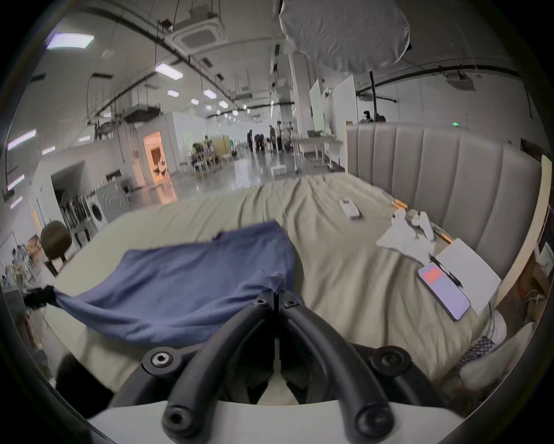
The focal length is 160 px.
Weighing the surface at [253, 250] against the surface at [150, 189] for camera distance, the nearer is the surface at [253, 250].
The surface at [141, 194] lies at roughly 4.48 m from the camera.
The surface at [210, 253] is at a depth of 0.45 m.
From the viewpoint, the surface at [224, 147] is farther than the surface at [388, 334] by approximately 6.28 m.
The surface at [225, 122] sits 6.54 m from the camera.
